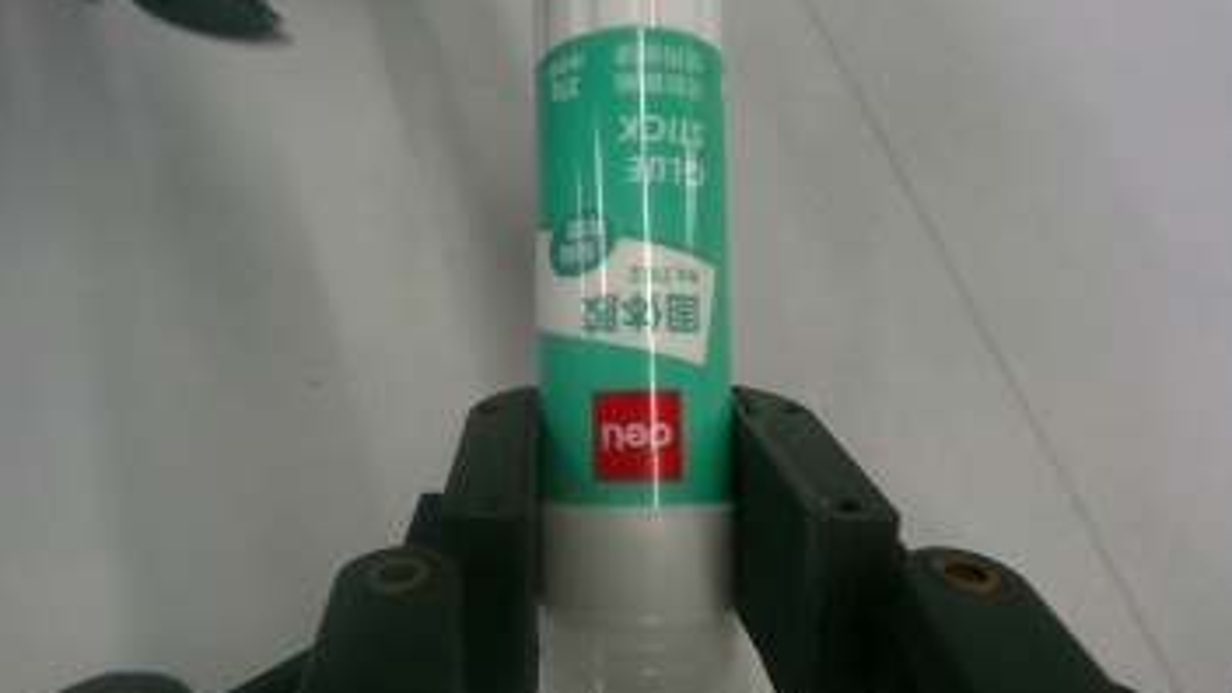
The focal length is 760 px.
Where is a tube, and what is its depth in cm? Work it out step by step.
Pixel: (631, 222)
Endpoints: (539, 358), (728, 354)
Apparent span = sqrt((728 - 539)^2 + (358 - 354)^2) = 189 px
True span: about 2.0 cm
Distance = focal length * true span / apparent span = 760 * 2.0 / 189 = 8.0 cm
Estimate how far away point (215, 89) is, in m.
0.17
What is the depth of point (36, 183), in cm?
16.8
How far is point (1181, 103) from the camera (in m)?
0.15
